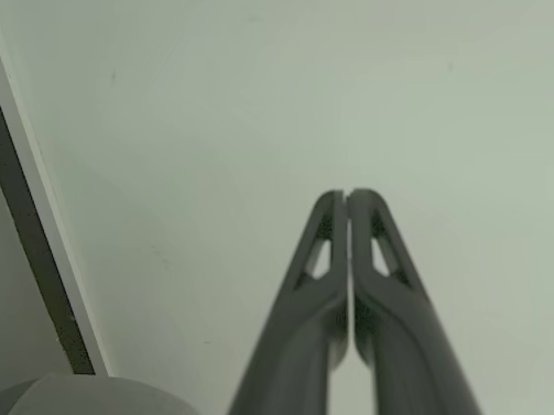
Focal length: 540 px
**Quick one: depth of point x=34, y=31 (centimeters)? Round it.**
About 67 cm.

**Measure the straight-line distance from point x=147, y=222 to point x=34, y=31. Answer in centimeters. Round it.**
About 30 cm.

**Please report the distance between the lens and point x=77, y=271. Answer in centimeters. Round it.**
About 90 cm.

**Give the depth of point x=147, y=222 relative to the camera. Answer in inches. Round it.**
About 32 in.

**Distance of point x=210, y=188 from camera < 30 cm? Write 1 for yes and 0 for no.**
0

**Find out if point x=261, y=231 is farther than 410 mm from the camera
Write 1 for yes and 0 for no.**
1

